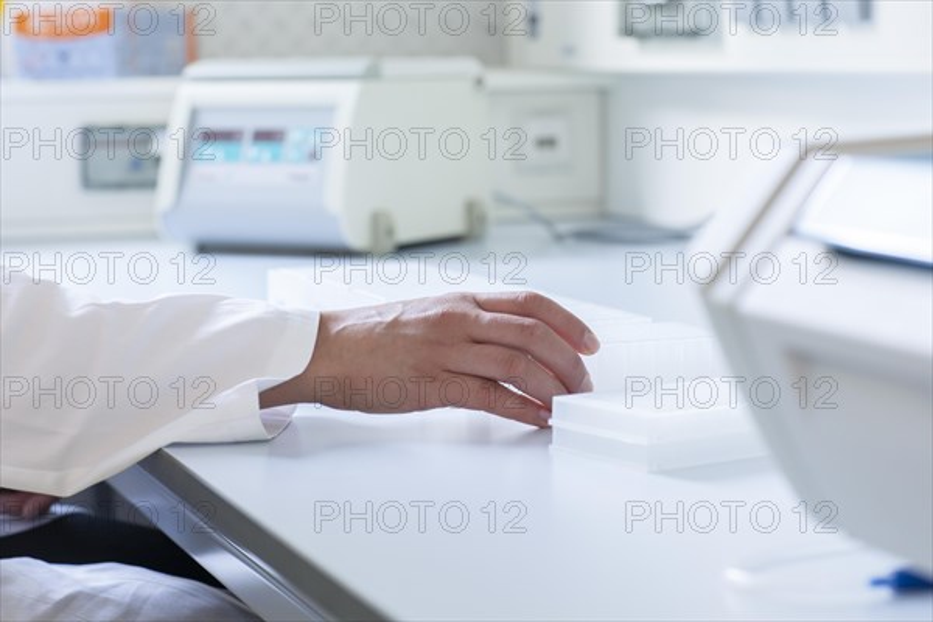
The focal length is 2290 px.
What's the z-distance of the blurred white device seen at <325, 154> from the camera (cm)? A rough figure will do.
about 236cm

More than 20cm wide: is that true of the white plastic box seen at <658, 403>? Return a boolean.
false

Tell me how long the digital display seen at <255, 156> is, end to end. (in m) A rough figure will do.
about 0.14m

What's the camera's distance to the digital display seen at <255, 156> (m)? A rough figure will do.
about 2.41m

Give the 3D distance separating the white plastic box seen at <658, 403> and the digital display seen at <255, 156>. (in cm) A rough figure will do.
about 105cm

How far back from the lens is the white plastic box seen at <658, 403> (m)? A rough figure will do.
about 1.45m

